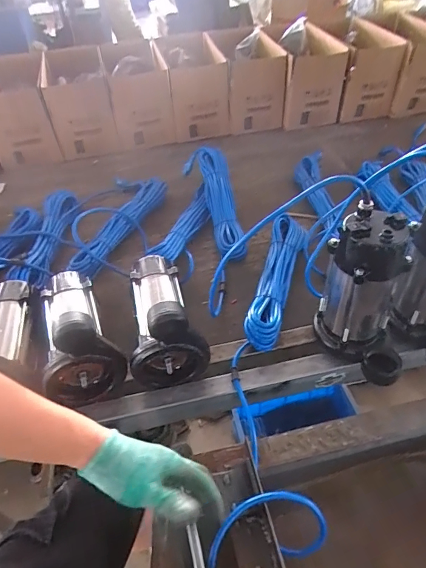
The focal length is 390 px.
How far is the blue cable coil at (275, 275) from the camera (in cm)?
77.7
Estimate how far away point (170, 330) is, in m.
0.610
